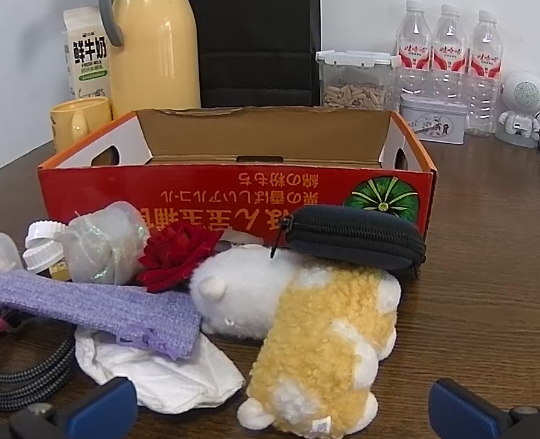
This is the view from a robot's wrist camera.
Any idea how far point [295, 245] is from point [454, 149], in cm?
A string stretched from point [295, 245] to point [454, 149] would measure 51.3 cm.

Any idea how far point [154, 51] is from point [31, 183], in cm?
A string stretched from point [154, 51] to point [31, 183] would measure 25.0 cm.

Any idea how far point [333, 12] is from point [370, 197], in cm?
A string stretched from point [333, 12] to point [370, 197] would measure 55.0 cm.

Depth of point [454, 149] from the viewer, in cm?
Looking through the camera, point [454, 149] is about 64.5 cm away.

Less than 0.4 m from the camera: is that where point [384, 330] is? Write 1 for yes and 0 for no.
1

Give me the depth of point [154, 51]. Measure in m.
Point [154, 51] has a depth from the camera of 0.598 m.

